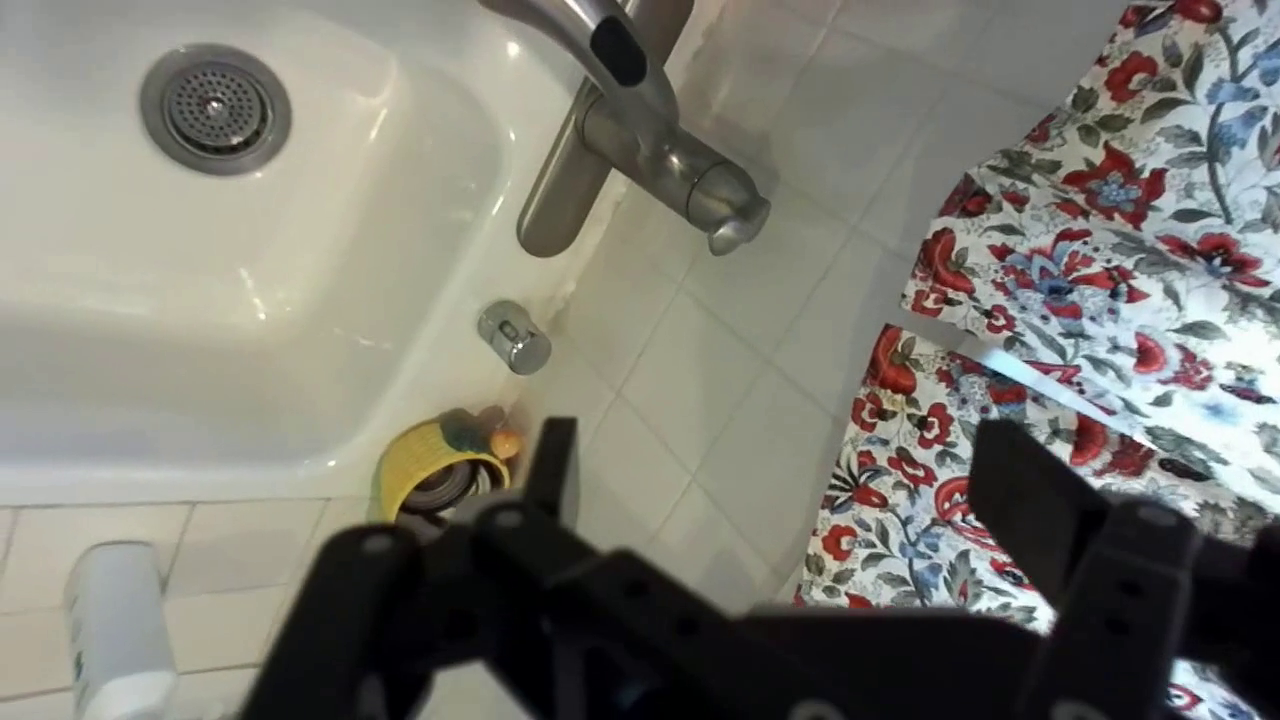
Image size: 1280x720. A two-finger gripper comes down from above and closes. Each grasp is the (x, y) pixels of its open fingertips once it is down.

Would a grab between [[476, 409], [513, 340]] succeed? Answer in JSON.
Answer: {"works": false, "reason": "finger_hits_object"}

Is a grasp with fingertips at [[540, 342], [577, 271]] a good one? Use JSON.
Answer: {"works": false, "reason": "finger_hits_object"}

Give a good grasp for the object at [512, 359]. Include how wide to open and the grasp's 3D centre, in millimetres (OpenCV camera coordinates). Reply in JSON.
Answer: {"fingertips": [[487, 359], [543, 316]], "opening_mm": 62, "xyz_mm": [-112, -20, 647]}

